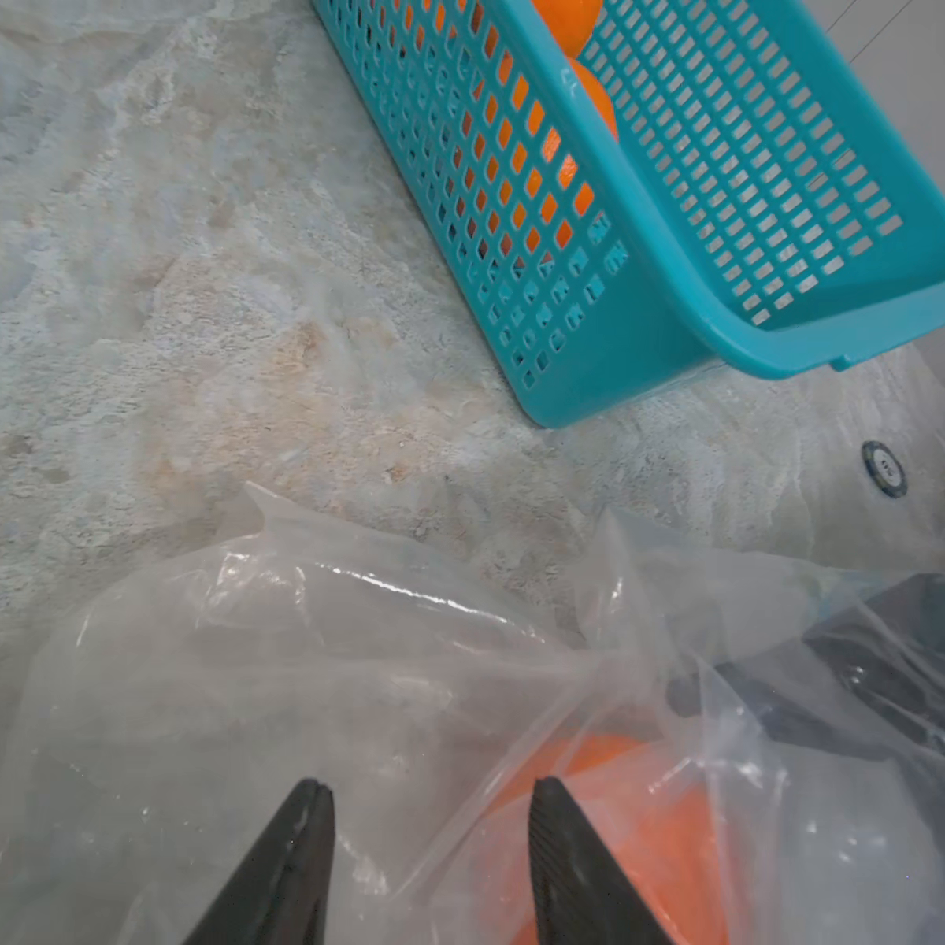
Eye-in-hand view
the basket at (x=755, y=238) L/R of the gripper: Right
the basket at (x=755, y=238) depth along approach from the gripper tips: 29.2 centimeters
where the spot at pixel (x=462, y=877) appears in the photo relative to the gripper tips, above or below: Below
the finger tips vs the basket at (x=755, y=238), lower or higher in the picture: Lower
